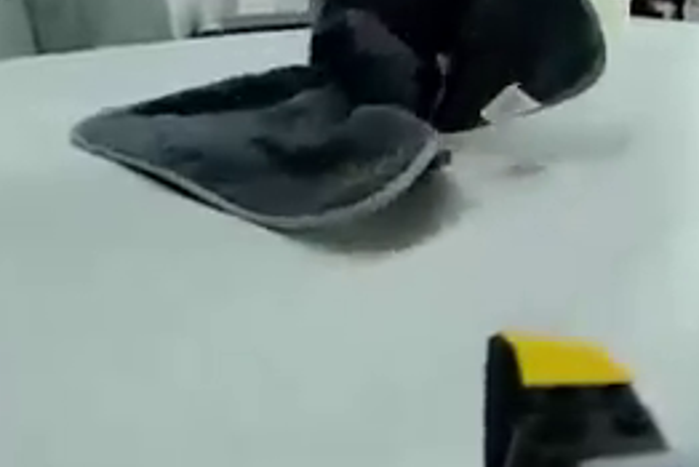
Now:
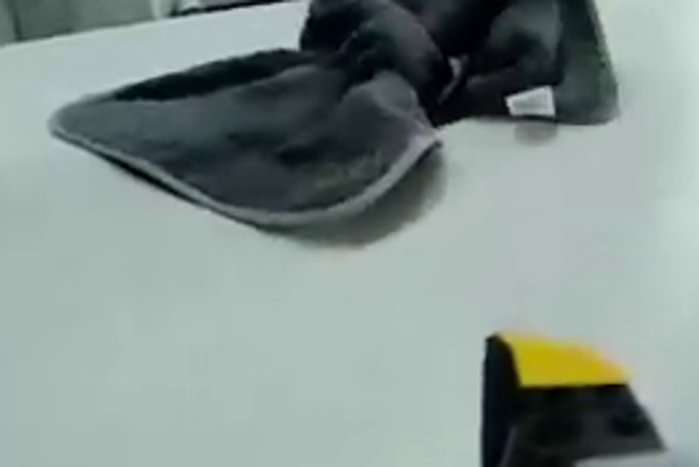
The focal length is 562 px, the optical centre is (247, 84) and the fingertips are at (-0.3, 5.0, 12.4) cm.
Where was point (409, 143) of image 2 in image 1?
[424, 144]
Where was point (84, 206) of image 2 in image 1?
[96, 211]
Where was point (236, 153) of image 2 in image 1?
[253, 163]
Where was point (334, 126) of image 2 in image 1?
[349, 128]
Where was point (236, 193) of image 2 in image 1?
[253, 198]
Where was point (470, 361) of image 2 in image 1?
[474, 366]
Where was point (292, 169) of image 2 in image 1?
[310, 178]
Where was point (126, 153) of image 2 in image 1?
[144, 161]
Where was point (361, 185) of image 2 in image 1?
[383, 181]
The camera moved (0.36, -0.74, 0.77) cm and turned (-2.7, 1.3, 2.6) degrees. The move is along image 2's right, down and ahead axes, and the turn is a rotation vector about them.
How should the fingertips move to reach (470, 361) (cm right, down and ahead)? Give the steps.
Match in image 1: (474, 366)
Lens distortion: large, but it has little effect on this depth
Without the rotation = (474, 366) rotated by (2.7, -1.3, -2.6) degrees = (466, 321)
Disparity in y = 321 - 361 = -40 px
Pixels from centre = 321 - 84 = 237 px
Depth = (focal length * move down - pixels from centre * move ahead) / disparity = (562 * (-0.74) - 237 * 0.77) / (-40) = (-415.88 - 182.49) / (-40) = -598.37 / (-40) = 15.0 cm
Right of the camera ~ 6.9 cm
Down from the camera ~ 8.7 cm
Offset = (right, down, depth) - fingertips = (6.9, 8.7, 15.0) - (-0.3, 5.0, 12.4) = (7.2, 3.7, 2.6) cm
Would closing now pinch that exact spot? no
